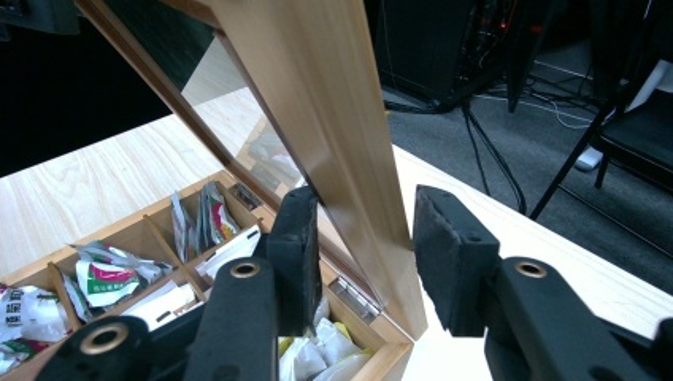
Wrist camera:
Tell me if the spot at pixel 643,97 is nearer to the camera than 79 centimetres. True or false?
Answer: false
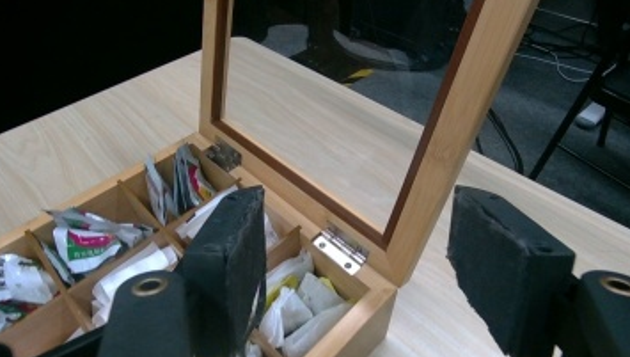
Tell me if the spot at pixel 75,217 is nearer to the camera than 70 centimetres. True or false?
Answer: true
